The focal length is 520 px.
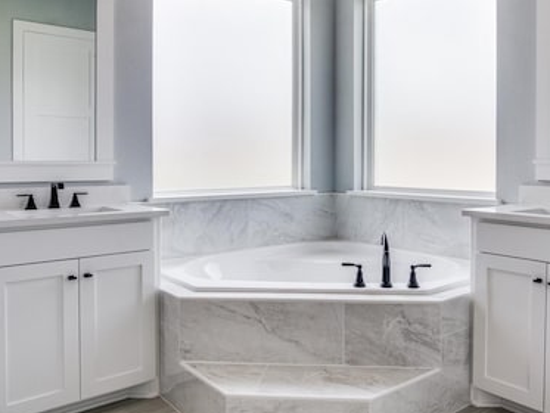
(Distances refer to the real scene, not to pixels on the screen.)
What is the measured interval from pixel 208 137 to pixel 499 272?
6.40 feet

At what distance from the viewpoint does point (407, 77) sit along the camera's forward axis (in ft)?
10.7

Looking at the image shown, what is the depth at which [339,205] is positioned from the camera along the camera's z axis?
3653mm

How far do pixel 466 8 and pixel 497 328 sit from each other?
1.84m

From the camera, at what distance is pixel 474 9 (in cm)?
281

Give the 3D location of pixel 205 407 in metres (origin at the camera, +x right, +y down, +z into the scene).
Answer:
(-0.26, 0.79, 2.18)

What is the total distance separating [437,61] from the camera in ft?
10.1

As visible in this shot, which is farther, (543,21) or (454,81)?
(454,81)

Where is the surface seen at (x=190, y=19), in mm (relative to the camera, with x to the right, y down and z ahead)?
(-501, -1135, 3178)

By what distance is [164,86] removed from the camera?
3094 millimetres

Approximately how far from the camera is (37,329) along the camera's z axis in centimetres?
223

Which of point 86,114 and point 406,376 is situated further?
point 86,114

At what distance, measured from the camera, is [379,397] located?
1.95m

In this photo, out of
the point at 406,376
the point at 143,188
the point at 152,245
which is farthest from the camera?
the point at 143,188

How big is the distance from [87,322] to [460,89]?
2.30 metres

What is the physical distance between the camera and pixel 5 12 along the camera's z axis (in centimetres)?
255

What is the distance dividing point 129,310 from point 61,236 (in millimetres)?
442

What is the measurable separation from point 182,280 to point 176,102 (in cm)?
116

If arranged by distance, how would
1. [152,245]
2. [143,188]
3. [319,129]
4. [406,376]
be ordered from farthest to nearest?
[319,129] > [143,188] > [152,245] > [406,376]

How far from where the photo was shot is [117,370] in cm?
242

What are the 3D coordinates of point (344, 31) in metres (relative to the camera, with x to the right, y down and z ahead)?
(0.49, -1.24, 3.56)

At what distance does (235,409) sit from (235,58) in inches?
86.2

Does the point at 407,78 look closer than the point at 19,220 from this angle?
No
